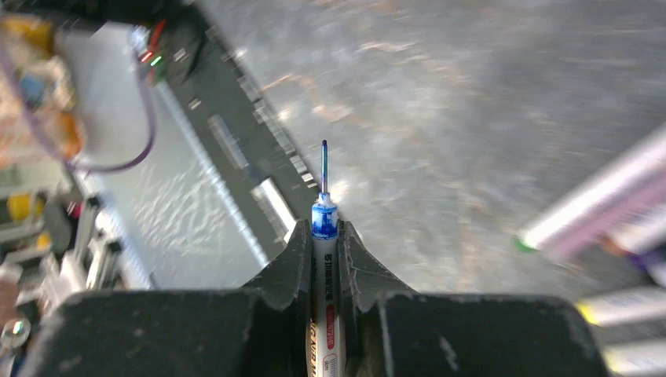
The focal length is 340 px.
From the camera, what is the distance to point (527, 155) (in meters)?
0.191

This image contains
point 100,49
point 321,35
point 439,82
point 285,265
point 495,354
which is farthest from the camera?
point 100,49

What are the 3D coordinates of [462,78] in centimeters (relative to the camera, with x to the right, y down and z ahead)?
(7.9, -6.7, 20.4)

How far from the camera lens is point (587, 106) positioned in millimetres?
170

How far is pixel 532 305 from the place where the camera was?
3.4 cm

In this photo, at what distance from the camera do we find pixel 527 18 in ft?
0.582

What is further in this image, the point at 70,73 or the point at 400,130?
the point at 70,73

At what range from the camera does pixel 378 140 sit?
251mm

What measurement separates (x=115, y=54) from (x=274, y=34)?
34.7cm

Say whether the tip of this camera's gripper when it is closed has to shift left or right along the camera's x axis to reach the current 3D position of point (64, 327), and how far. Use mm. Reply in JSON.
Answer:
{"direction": "left", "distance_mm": 24}

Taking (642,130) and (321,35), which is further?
(321,35)

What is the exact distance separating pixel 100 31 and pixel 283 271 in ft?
1.979

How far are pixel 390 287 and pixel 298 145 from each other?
0.237 metres

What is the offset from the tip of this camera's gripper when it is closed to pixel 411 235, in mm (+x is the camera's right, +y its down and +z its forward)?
(60, 17, 100)

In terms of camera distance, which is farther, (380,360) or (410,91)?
(410,91)

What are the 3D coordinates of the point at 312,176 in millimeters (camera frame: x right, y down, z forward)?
(-17, -12, 301)

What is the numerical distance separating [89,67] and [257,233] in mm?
471

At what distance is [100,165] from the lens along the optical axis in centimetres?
63.9

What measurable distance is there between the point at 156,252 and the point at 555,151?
22.17 inches

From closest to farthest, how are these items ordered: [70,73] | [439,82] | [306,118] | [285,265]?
[285,265], [439,82], [306,118], [70,73]

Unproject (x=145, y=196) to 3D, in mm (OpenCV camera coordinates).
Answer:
(-294, 11, 535)

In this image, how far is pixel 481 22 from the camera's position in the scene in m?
0.191

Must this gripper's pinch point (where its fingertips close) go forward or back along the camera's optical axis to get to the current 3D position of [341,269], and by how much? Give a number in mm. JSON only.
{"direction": "back", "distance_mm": 55}

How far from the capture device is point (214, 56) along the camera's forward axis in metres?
0.350

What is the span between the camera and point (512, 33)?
183mm

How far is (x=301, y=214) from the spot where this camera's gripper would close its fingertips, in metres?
0.173

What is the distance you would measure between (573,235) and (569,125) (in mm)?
58
